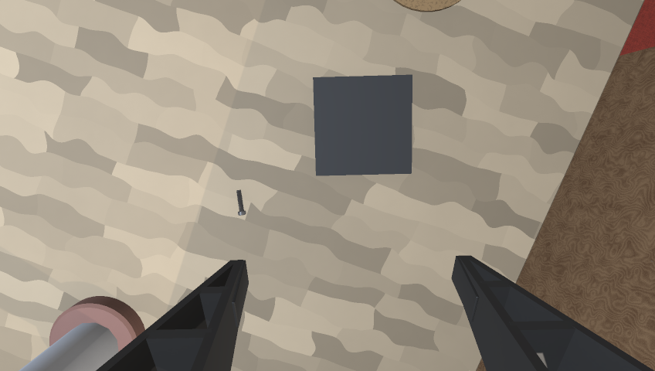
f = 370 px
What is the distance between the camera and the tile at x=363, y=124 (m)? Roughly is fine. 0.36
Tell me whether the spot at x=11, y=48 or the spot at x=120, y=62 is closer to the end effector's fingertips. spot at x=120, y=62
Is the target, the bolt at x=240, y=203, left or right of where the fingers are? left
how much further does the gripper need to advance to be level with the bolt at x=240, y=203
Report lengths in m. Roughly is fine. 0.21
Could you estimate how far the spot at x=296, y=311 is from the fingertips of the gripper (m)? Roughly is fine. 0.27
